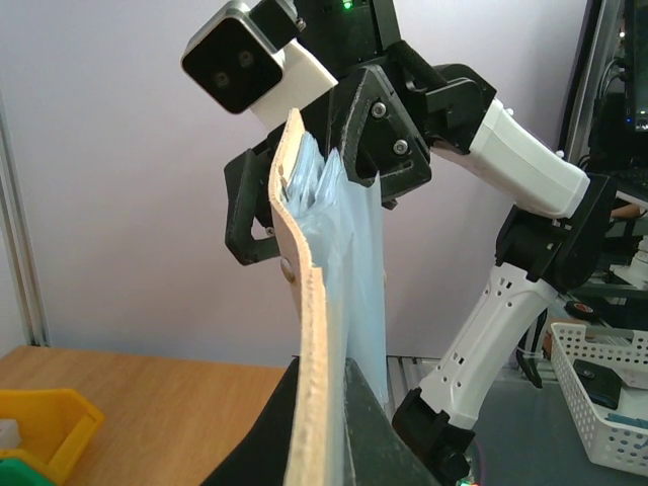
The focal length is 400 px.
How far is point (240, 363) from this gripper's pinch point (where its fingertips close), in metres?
0.79

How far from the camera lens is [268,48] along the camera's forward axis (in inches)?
7.93

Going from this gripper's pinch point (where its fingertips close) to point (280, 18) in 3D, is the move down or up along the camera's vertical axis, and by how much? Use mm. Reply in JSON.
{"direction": "up", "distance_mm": 144}

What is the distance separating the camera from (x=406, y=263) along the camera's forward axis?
2.468 feet

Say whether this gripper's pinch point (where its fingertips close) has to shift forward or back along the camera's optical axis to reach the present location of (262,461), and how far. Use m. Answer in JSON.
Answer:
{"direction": "back", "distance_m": 0.040}

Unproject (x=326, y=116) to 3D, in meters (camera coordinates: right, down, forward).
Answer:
(0.003, -0.064, 0.205)

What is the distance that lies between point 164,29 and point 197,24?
0.06m

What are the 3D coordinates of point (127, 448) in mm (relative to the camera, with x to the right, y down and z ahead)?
(-284, 305, 576)

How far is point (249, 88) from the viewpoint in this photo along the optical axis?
0.21 m

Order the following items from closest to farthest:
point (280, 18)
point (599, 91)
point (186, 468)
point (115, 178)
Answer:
point (280, 18)
point (186, 468)
point (599, 91)
point (115, 178)

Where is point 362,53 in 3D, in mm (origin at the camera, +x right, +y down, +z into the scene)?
(29, -129, 273)

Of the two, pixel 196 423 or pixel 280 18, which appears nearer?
pixel 280 18

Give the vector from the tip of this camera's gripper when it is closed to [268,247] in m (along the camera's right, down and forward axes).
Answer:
(-0.026, -0.030, 0.096)

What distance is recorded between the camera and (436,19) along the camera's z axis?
2.028 feet

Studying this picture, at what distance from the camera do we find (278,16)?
196mm

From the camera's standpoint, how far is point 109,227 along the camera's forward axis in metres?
0.76

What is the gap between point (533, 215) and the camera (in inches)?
16.61

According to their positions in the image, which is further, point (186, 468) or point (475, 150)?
point (186, 468)

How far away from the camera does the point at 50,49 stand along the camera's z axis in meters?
0.66

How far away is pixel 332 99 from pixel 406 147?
4.3cm

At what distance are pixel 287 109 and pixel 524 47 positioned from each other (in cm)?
57.2

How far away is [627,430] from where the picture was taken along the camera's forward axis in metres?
0.53

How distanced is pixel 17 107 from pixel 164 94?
270 mm

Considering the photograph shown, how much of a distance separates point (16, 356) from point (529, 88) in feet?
3.46

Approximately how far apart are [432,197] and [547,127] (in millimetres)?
220

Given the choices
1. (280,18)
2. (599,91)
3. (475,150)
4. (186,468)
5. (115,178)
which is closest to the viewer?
(280,18)

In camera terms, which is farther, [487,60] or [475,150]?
[487,60]
